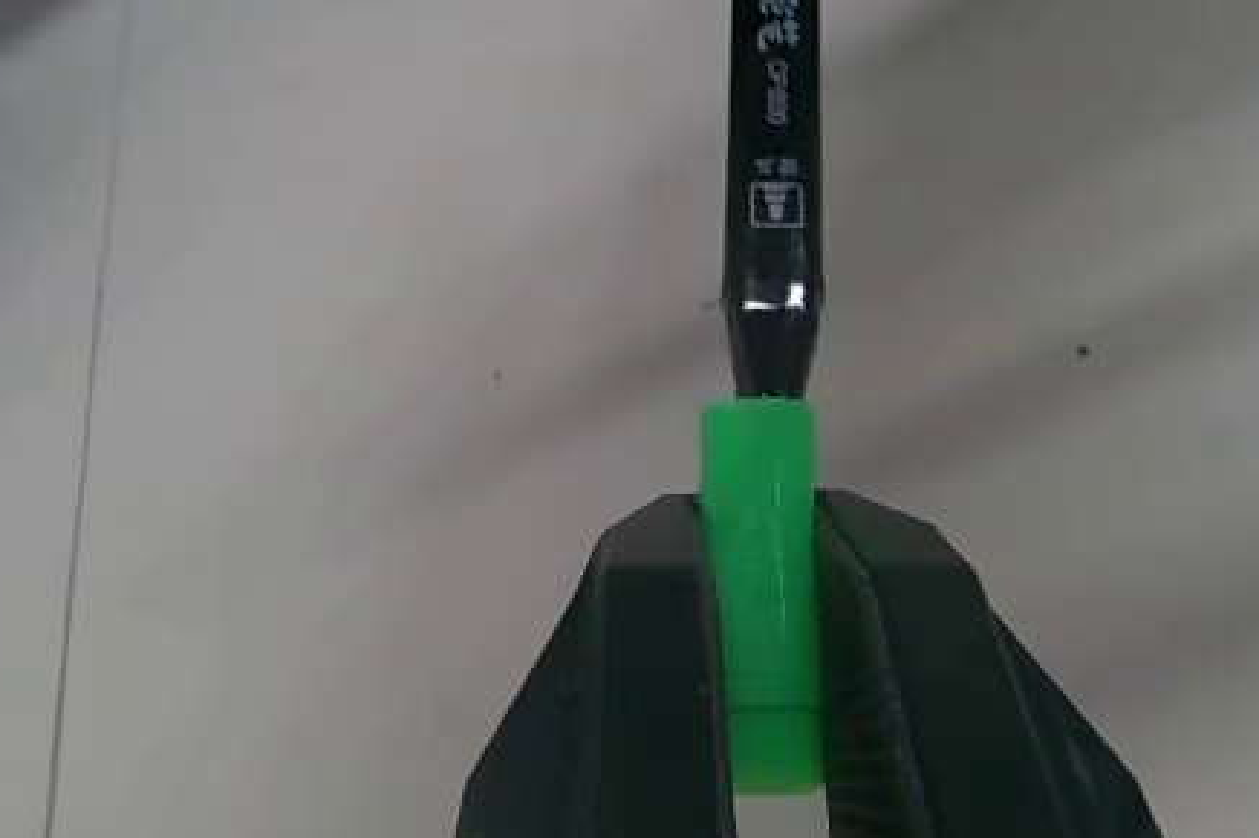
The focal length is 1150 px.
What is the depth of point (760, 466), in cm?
9.4
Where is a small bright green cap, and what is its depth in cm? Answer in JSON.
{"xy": [763, 596], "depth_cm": 9.0}
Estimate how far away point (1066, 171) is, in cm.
19.3
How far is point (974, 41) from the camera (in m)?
0.214
